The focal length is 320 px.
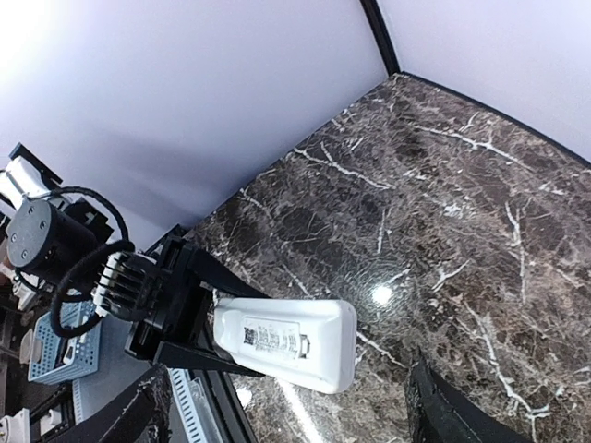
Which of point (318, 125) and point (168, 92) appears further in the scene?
point (318, 125)

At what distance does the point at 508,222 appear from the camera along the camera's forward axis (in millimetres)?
405

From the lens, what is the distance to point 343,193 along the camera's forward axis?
0.594 m

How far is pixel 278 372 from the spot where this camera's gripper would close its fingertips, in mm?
81

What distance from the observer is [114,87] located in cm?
52.7

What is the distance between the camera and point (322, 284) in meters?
0.505

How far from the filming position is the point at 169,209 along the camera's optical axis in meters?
0.736

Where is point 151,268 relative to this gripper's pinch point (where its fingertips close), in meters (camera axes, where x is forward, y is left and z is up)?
(0.067, 0.074, 0.027)

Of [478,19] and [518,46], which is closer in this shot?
[518,46]

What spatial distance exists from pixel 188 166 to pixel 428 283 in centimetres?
55.6

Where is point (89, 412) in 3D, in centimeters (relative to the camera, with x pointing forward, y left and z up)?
(56.5, 47.7, -45.8)

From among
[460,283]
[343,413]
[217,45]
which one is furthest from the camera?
[217,45]

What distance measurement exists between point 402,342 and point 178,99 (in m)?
0.611

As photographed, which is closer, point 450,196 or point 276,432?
point 276,432

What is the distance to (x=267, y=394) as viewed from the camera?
436mm

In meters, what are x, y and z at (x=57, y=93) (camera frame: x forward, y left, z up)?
(0.474, 0.450, 0.253)

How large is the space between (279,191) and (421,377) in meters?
0.611

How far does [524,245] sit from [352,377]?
1.287ft

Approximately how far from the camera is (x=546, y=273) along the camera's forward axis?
1.103ft

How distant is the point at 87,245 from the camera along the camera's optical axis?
216mm

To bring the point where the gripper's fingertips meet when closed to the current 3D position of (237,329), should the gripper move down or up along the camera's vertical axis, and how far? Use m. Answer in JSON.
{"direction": "down", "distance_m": 0.021}

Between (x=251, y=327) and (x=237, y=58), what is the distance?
598 mm

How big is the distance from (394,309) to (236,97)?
0.537 m

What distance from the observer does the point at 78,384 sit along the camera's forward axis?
0.633m

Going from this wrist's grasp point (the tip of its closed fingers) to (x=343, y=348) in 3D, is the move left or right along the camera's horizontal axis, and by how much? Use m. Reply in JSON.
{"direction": "right", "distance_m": 0.027}

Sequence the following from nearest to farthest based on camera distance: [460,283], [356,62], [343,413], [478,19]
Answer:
[343,413] → [460,283] → [478,19] → [356,62]

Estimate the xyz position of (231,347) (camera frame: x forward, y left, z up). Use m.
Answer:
(0.208, 0.039, -0.088)
